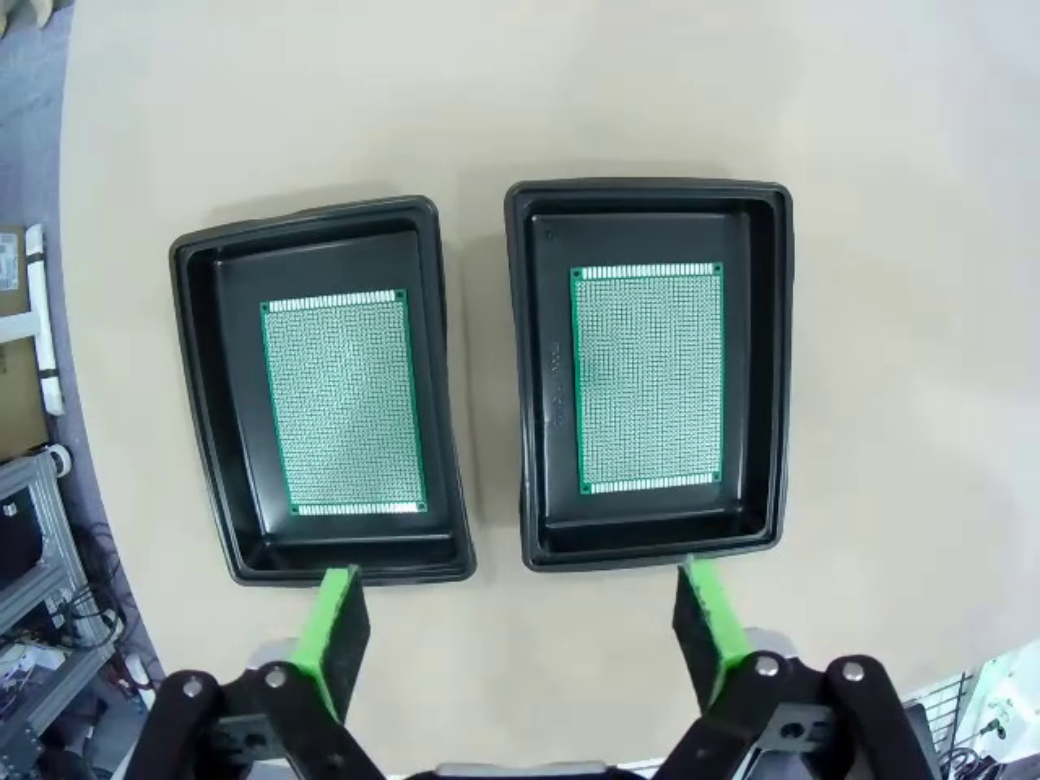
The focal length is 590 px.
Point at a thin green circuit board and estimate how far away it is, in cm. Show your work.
Location: (647, 320)
Endpoints: (646, 266), (655, 488)
Size in the image = sqrt((655 - 646)^2 + (488 - 266)^2) = 222 px
Physical size ≈ 11.7 cm
Depth = focal length * physical size / size in the image = 590 * 11.7 / 222 = 31.1 cm
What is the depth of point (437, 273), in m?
0.26
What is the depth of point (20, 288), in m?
1.03
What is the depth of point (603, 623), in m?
0.33
